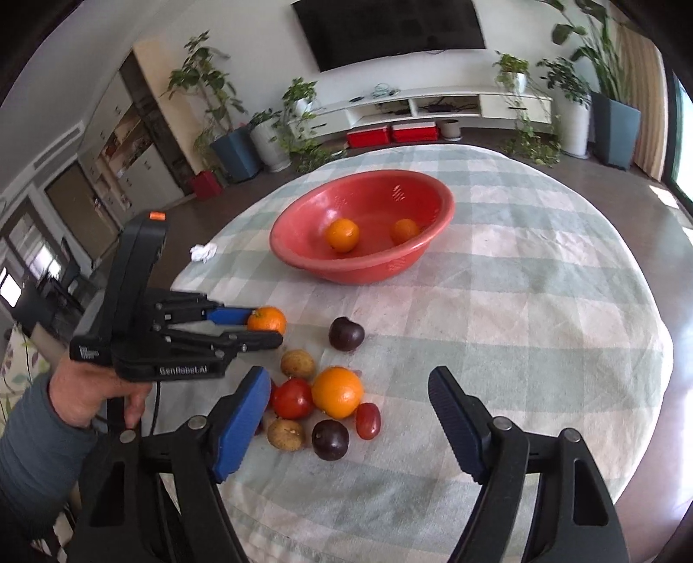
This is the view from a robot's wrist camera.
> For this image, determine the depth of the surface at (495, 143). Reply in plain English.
From where the picture was taken, the surface at (495, 143) is about 145.0 cm away.
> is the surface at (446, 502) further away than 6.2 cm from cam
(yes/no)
yes
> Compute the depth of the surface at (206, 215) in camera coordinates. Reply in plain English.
The depth of the surface at (206, 215) is 215.8 cm.
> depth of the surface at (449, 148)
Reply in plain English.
Measured from the camera, the surface at (449, 148) is 45.3 cm away.
